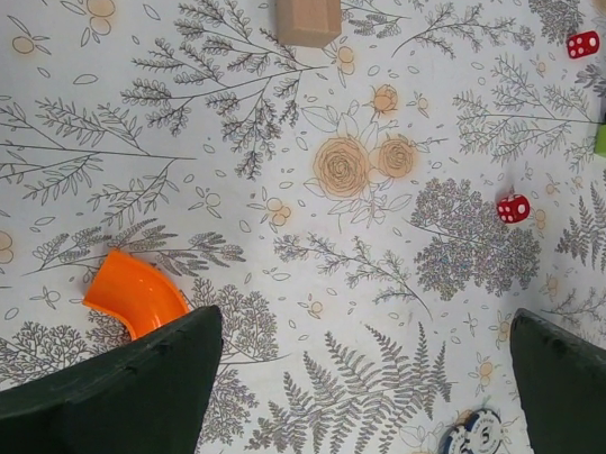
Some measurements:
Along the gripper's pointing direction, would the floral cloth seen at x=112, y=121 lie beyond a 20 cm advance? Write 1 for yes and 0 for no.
0
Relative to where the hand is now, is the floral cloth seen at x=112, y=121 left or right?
left
